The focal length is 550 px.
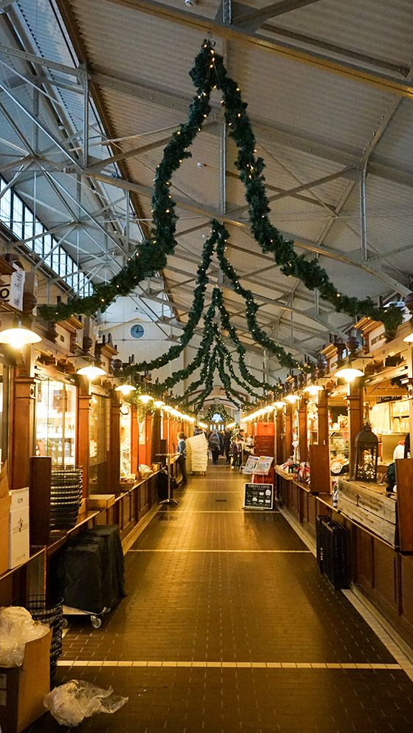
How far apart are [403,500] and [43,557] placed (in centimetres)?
305

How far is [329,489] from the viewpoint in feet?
28.1

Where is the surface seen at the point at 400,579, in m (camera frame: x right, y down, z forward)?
(1.73, 1.91, 4.93)

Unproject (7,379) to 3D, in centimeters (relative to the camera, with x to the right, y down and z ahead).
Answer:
(-181, 12, 502)

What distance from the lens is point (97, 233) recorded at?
16.7 metres

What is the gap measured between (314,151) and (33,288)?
12.6 ft

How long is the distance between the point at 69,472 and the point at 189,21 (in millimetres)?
3972

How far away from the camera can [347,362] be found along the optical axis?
22.5 feet

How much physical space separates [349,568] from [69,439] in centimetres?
391

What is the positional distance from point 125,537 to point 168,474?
15.3 ft

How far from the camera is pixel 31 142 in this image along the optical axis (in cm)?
1138

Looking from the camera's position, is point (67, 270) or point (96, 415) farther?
point (67, 270)

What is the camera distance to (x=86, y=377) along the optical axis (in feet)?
23.6

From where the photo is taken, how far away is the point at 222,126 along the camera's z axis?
6.96 metres

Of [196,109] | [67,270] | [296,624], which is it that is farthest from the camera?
[67,270]

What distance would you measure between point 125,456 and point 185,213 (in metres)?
5.03

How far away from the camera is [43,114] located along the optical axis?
9.74 m

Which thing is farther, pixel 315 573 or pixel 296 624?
pixel 315 573

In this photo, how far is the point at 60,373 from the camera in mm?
6412

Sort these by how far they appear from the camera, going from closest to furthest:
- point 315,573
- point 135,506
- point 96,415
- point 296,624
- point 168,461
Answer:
point 296,624 → point 315,573 → point 96,415 → point 135,506 → point 168,461

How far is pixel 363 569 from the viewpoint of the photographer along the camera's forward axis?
621 centimetres

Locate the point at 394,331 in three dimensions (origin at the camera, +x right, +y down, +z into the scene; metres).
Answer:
(1.83, -0.34, 5.43)

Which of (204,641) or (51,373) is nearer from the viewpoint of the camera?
(204,641)
